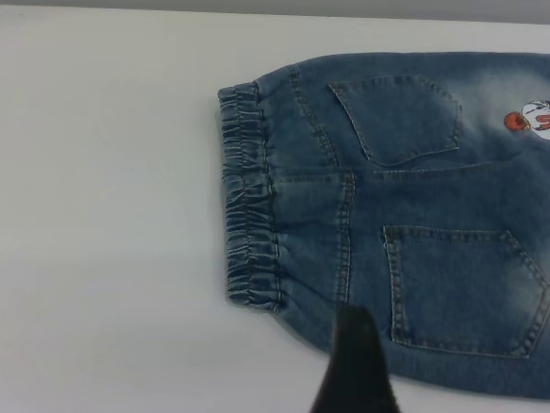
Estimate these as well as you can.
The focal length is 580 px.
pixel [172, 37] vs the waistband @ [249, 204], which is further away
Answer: pixel [172, 37]
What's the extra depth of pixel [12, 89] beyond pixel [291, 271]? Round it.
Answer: 5in
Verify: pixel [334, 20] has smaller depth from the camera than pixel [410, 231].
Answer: no
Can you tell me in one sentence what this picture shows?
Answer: A denim garment with an elastic waistband and back pockets lies on a plain white surface, with a blurry dark gripper tip at the bottom edge.
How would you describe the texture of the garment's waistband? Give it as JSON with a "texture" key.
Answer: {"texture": "gathered and ruffled"}
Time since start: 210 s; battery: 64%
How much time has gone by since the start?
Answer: 210 s
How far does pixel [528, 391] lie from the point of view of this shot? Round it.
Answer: 18in
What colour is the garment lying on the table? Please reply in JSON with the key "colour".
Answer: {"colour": "blue"}
